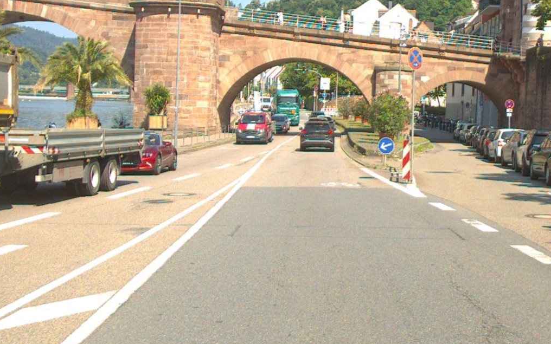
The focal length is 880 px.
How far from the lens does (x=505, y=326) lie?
680cm

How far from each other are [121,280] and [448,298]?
3.17 m

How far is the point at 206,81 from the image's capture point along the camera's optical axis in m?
61.0

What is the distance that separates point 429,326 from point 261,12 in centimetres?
5937

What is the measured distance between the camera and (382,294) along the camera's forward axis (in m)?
7.92

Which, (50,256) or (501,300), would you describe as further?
(50,256)

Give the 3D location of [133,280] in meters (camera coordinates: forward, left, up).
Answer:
(8.72, 1.38, -1.01)

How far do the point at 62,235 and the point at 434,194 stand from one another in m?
9.78

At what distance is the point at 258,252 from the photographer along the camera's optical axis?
34.8ft

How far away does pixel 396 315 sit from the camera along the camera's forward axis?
23.3 ft

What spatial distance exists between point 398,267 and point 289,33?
5613cm

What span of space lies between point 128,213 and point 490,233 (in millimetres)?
6319

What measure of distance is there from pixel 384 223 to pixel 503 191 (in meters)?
7.68

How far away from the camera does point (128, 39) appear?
215ft

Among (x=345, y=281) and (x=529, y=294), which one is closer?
(x=529, y=294)

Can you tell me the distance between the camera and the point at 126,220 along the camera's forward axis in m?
14.1

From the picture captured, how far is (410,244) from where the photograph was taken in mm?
11324

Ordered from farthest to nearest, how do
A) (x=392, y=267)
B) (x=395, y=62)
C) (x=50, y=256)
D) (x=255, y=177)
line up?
(x=395, y=62)
(x=255, y=177)
(x=50, y=256)
(x=392, y=267)

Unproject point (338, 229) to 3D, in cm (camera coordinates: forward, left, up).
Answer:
(1277, -92, -80)

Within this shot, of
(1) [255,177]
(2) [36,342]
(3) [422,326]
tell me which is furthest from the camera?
(1) [255,177]

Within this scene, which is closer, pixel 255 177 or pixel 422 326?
pixel 422 326

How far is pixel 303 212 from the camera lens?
1522cm

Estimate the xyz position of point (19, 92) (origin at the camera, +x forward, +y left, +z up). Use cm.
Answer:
(1470, 422, 125)
